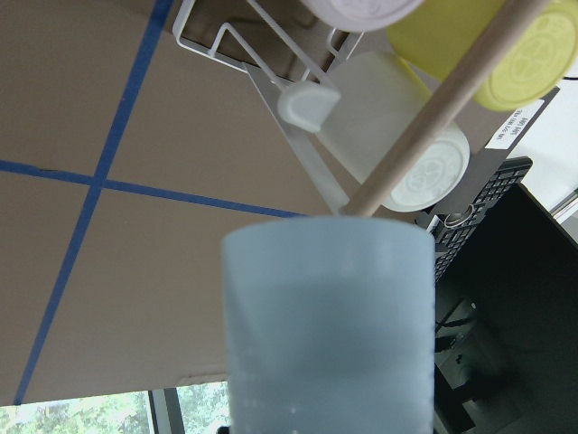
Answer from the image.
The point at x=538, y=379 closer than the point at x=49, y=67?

No.

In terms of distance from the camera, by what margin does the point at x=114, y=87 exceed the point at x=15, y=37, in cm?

About 4.3 centimetres.

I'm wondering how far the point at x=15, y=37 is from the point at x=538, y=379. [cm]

About 62.7 centimetres.

